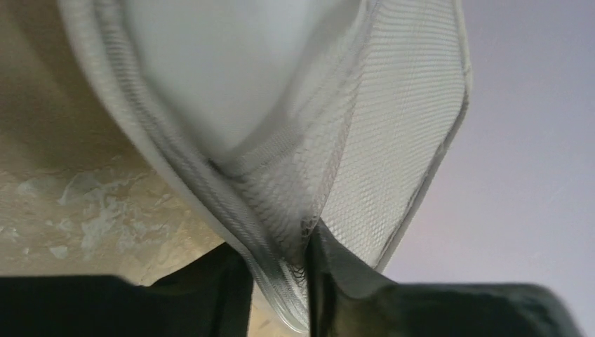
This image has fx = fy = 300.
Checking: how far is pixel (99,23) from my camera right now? Around 8.8 cm.
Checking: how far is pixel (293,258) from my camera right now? Around 12.3 cm.
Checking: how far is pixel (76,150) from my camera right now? Around 11.1 cm.
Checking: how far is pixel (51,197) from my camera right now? Around 11.1 cm.
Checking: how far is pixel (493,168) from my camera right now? Around 45.3 cm.
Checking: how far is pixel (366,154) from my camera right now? Around 18.0 cm.
